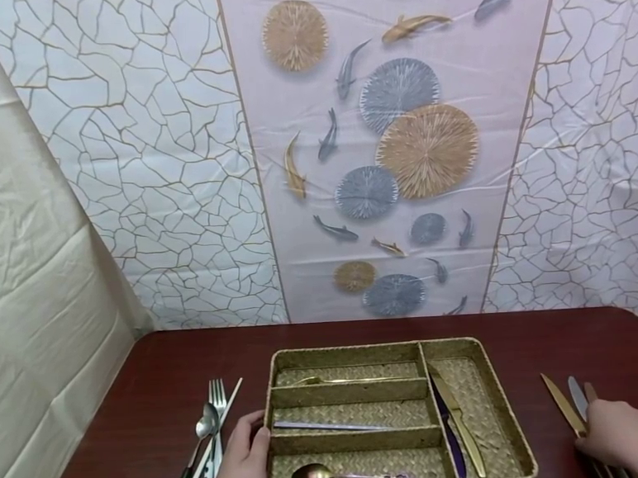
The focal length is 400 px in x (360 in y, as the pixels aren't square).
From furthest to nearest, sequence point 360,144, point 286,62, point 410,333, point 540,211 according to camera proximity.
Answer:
point 410,333, point 540,211, point 360,144, point 286,62

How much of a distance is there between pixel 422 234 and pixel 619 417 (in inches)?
15.10

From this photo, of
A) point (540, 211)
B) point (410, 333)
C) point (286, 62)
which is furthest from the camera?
point (410, 333)

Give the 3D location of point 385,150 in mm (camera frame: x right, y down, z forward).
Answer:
(98, -143, 591)

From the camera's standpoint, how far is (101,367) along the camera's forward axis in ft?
2.254

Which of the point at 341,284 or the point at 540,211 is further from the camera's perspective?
the point at 341,284

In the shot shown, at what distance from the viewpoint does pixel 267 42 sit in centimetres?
50.9

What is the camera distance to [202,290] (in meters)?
0.747

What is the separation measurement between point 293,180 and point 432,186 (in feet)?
0.711

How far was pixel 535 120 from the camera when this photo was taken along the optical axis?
0.568m

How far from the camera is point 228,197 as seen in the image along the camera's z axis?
0.636 m

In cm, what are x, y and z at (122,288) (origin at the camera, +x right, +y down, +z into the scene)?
(-37.7, 10.7, 78.3)

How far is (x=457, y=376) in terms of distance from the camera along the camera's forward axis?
0.660m

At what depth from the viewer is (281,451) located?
1.852ft

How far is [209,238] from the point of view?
2.218 ft

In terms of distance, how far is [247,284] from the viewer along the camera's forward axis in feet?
2.440

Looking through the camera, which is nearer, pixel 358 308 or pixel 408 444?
pixel 408 444

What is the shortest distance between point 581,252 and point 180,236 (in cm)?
70.0

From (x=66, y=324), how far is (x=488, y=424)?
652 mm

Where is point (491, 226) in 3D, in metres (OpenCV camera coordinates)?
(0.294, -0.023, 0.668)

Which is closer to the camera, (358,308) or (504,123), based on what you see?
(504,123)

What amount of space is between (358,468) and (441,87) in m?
0.593

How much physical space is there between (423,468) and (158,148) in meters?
0.624
